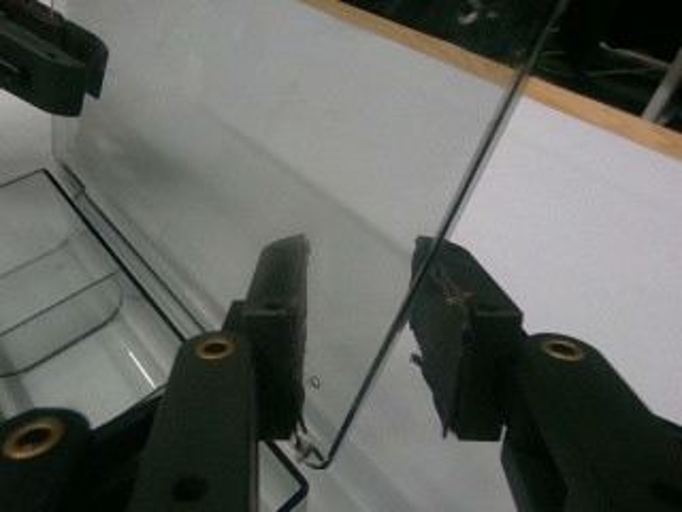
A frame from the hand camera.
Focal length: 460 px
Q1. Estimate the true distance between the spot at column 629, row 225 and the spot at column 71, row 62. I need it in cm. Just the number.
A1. 27.8

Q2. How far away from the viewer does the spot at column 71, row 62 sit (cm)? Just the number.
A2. 16.3

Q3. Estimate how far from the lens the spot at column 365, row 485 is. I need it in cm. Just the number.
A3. 16.0

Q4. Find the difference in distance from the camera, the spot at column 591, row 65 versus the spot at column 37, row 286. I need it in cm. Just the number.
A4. 158.4

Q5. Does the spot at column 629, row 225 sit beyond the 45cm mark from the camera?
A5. no

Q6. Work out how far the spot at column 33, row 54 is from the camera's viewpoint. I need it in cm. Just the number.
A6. 15.8

